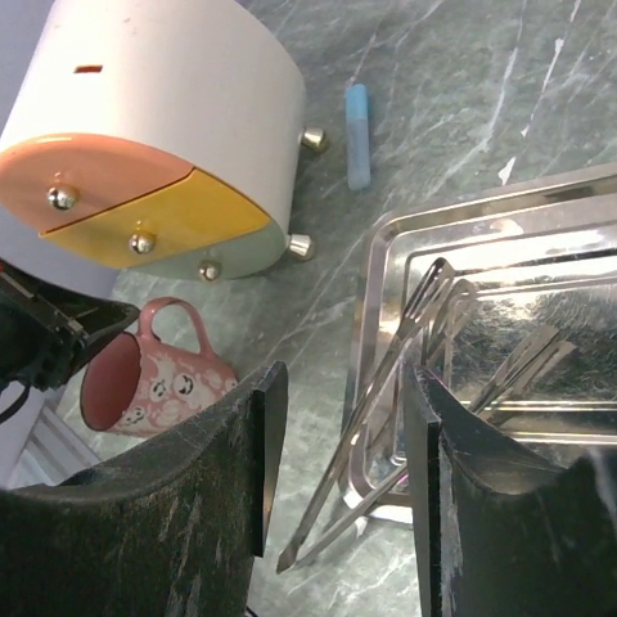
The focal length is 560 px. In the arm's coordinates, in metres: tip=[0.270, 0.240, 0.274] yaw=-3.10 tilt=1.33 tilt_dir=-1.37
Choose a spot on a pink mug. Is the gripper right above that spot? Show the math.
Pink mug: at (153, 382)
Going straight down, the gripper lands at: (590, 477)
Error right in the picture ≈ -0.320 m
Error up in the picture ≈ 0.089 m
Picture right, in the arm's axes = (cos(yaw), sin(yaw)) = (cos(-3.10), sin(-3.10)) = (-0.999, -0.042)
Picture up, in the arm's axes = (-sin(yaw), cos(yaw)) = (0.042, -0.999)
Move = error right × picture right + error up × picture up = -0.320 × (-0.999, -0.042) + 0.089 × (0.042, -0.999) = (0.323, -0.075) m
Goal = tip + move = (0.270, 0.240) + (0.323, -0.075) = (0.593, 0.165) m
Distance to move = √(0.323² + (-0.075)²) = 0.332 m
Lined up (within 0.02 m)? 0.332 ≥ 0.02, so no
